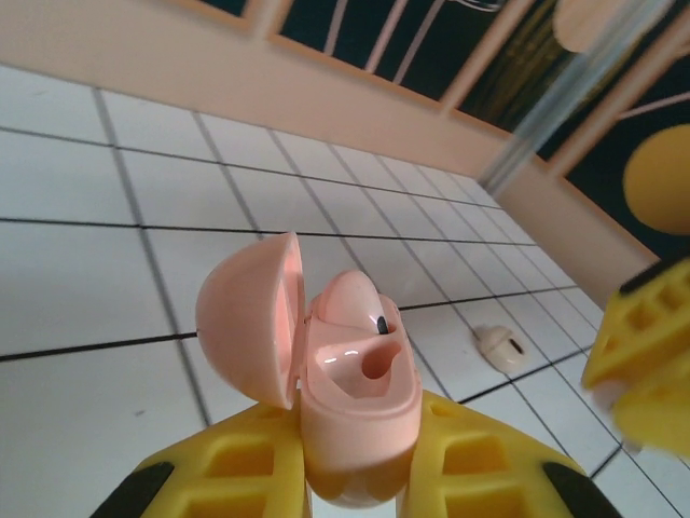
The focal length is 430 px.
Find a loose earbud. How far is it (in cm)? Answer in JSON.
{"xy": [500, 346], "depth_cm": 41.0}
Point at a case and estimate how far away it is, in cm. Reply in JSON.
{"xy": [360, 399], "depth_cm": 6.5}
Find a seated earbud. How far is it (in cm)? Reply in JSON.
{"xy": [352, 301], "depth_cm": 8.5}
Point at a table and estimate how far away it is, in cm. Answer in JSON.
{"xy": [85, 281], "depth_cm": 25.9}
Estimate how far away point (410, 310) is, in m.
0.42
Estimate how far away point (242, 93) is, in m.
0.50
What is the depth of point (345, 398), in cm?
6.5
